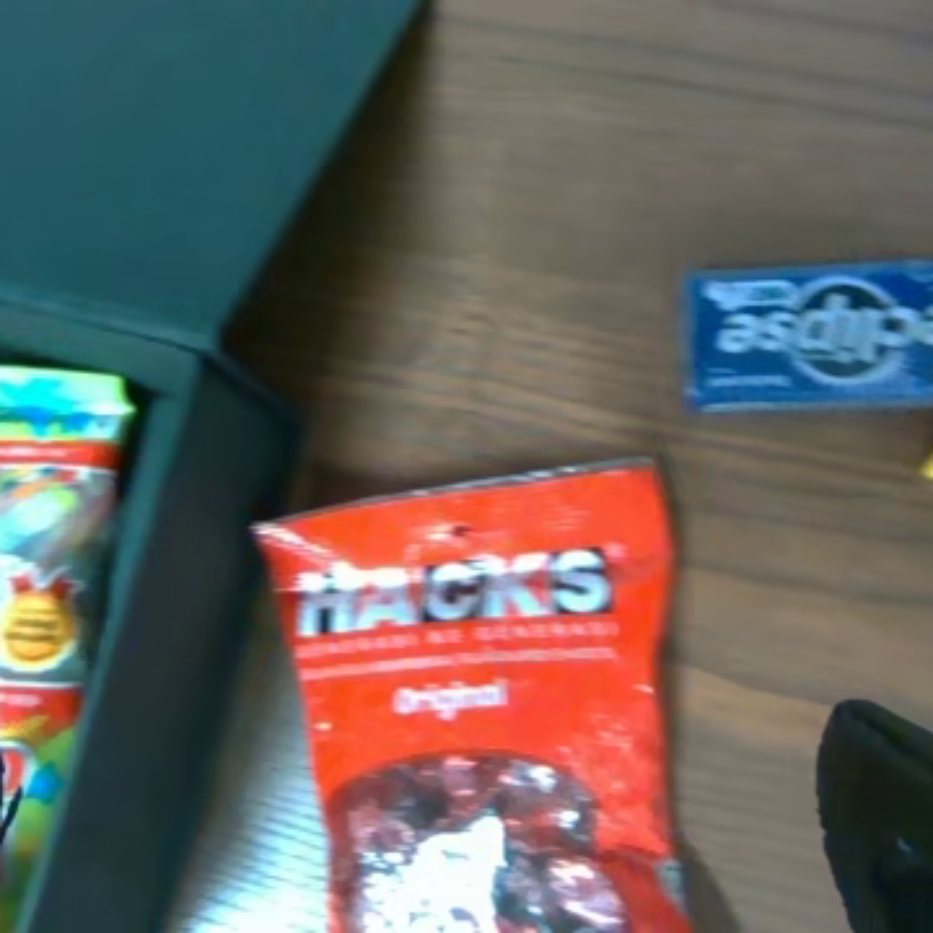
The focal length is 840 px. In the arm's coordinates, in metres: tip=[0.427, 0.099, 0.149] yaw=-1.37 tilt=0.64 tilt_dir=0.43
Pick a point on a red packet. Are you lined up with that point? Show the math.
Red packet: at (467, 701)
Going straight down, the gripper lands at: (479, 692)
Offset right in the picture ≈ -0.003 m
Offset up in the picture ≈ -0.003 m
Picture right, in the arm's axes = (cos(yaw), sin(yaw)) = (cos(-1.37), sin(-1.37)) = (0.199, -0.980)
Picture up, in the arm's axes = (-sin(yaw), cos(yaw)) = (0.980, 0.199)
Move = offset right * picture right + offset up * picture up = -0.003 * (0.199, -0.980) + (-0.003) * (0.980, 0.199) = (-0.004, 0.002) m
Target = tip + move = (0.427, 0.099) + (-0.004, 0.002) = (0.423, 0.101) m
Distance to move = sqrt((-0.004)^2 + 0.002^2) = 0.004 m
Lined up (within 0.02 m)? 0.004 < 0.02, so yes
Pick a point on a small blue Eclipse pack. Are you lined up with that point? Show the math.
Small blue Eclipse pack: at (840, 330)
Going straight down, the gripper lands at: (479, 692)
Offset right in the picture ≈ 0.098 m
Offset up in the picture ≈ 0.095 m
Picture right, in the arm's axes = (cos(yaw), sin(yaw)) = (cos(-1.37), sin(-1.37)) = (0.199, -0.980)
Picture up, in the arm's axes = (-sin(yaw), cos(yaw)) = (0.980, 0.199)
Move = offset right * picture right + offset up * picture up = 0.098 * (0.199, -0.980) + 0.095 * (0.980, 0.199) = (0.113, -0.077) m
Target = tip + move = (0.427, 0.099) + (0.113, -0.077) = (0.540, 0.022) m
Distance to move = sqrt(0.113^2 + (-0.077)^2) = 0.137 m
Lined up (within 0.02 m)? 0.137 >= 0.02, so no
